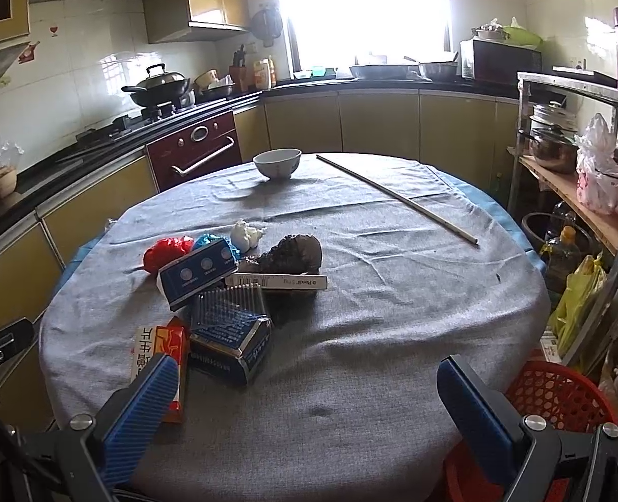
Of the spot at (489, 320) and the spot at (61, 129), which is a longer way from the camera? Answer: the spot at (61, 129)
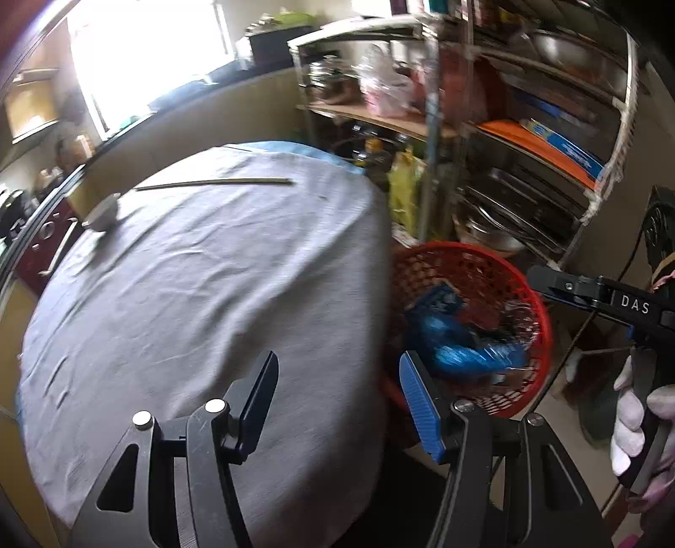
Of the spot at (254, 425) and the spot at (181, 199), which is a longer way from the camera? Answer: the spot at (181, 199)
